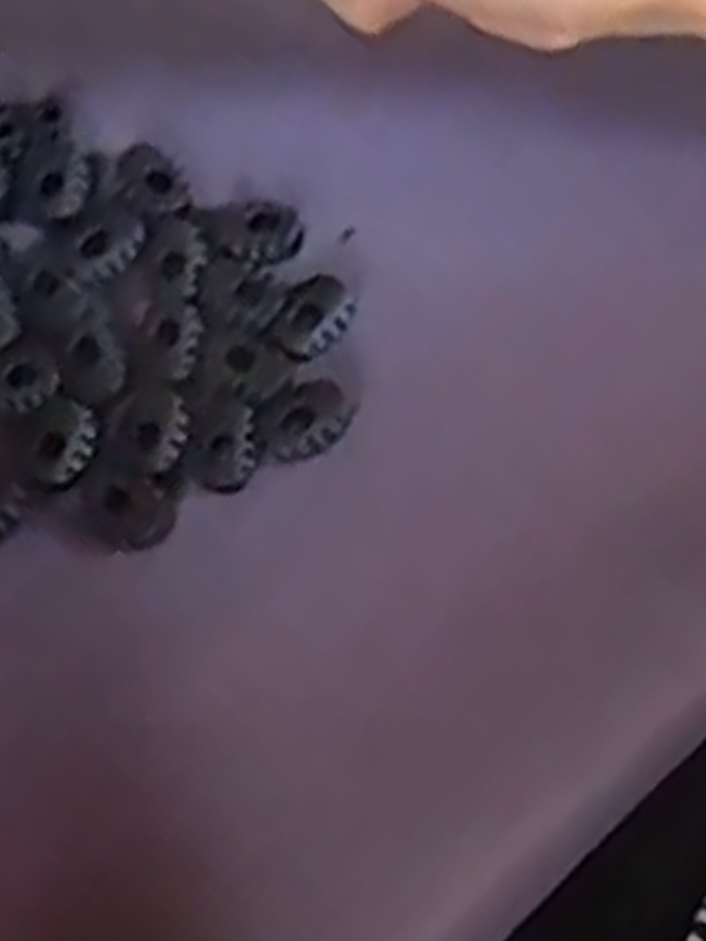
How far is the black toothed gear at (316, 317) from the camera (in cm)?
34.5
